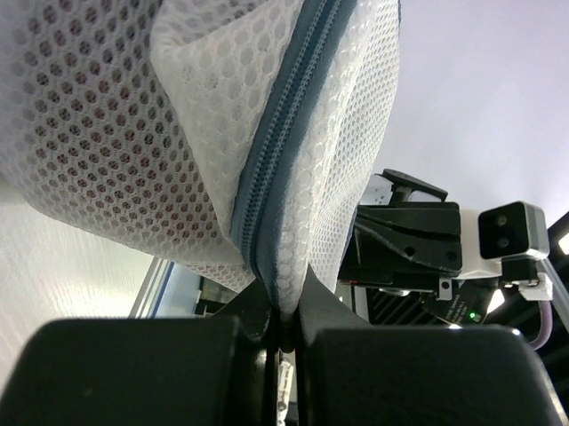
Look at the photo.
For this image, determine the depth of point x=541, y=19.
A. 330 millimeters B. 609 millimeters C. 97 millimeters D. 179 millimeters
B
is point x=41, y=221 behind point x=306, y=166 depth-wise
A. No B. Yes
B
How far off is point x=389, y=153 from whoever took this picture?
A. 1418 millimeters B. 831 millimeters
B
